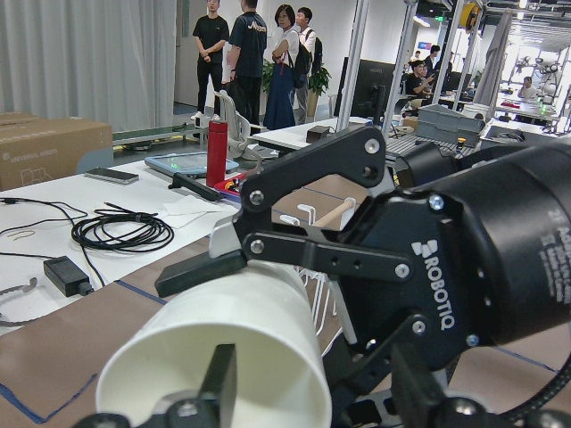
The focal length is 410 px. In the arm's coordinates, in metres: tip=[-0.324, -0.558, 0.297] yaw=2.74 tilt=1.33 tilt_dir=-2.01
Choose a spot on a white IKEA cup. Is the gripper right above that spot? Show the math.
White IKEA cup: pixel (256, 309)
Where the gripper would land: below the image
Error right in the image ≈ -0.027 m
Error up in the image ≈ -0.016 m (measured in the arm's xy plane; from this camera angle, the point appears above the landing spot)
Image right, in the arm's axes = (cos(yaw), sin(yaw)) = (cos(2.74), sin(2.74)) = (-0.920, 0.391)
Image up, in the arm's axes = (-sin(yaw), cos(yaw)) = (-0.391, -0.920)
Move = error right × image right + error up × image up = -0.027 × (-0.920, 0.391) + (-0.016) × (-0.391, -0.920) = (0.031, 0.004) m
Goal = tip + move = (-0.324, -0.558) + (0.031, 0.004) = (-0.293, -0.554) m
Distance to move = √(0.031² + 0.004²) = 0.031 m
Lined up (within 0.02 m)? 0.031 ≥ 0.02, so no
